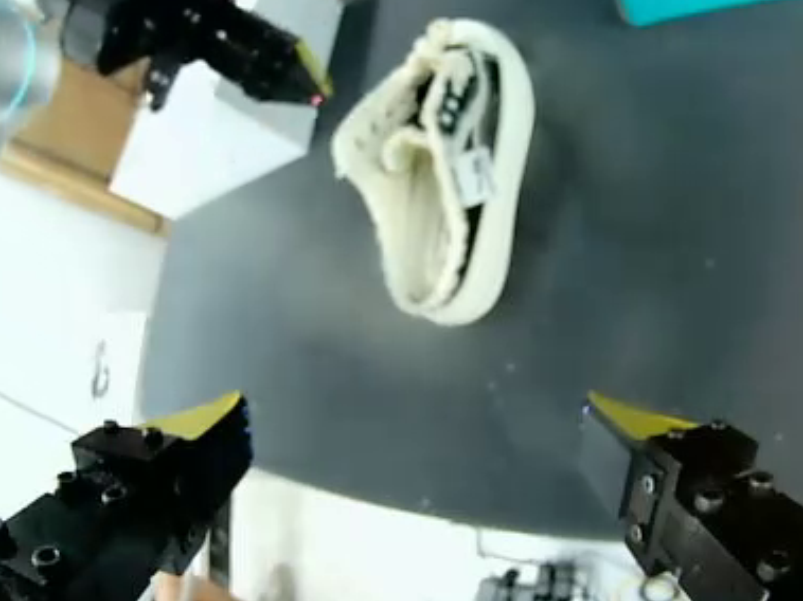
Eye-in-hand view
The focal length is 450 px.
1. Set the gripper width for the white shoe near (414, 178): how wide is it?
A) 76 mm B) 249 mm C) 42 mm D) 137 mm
D)
